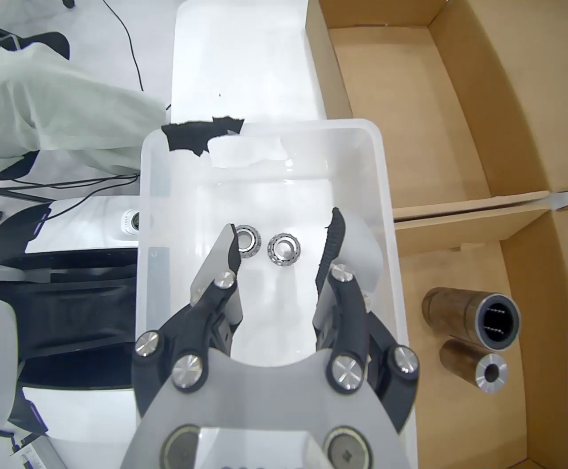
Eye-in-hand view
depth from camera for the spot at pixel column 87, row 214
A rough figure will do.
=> About 49 cm
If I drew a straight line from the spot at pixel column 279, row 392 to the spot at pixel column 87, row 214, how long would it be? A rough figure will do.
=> About 63 cm
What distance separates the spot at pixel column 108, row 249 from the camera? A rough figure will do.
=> About 47 cm
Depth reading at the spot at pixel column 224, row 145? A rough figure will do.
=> About 19 cm
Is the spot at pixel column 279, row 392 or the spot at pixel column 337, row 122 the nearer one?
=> The spot at pixel column 279, row 392
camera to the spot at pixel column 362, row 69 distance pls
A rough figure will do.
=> About 29 cm
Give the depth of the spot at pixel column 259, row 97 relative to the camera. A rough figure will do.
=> About 29 cm
